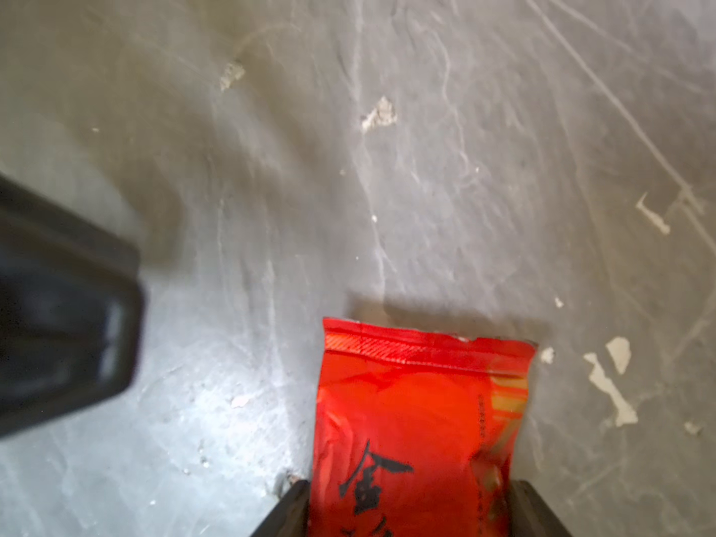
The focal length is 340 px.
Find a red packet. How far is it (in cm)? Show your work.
Pixel: (420, 396)
Opposite edges: (314, 462), (508, 479)
Size in the image = sqrt((508 - 314)^2 + (479 - 462)^2) = 195 px
Real size: about 4.9 cm
Distance = focal length * real size / size in the image = 340 * 4.9 / 195 = 8.5 cm
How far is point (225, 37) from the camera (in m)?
0.099
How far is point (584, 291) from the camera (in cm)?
10.3
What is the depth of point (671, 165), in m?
0.104
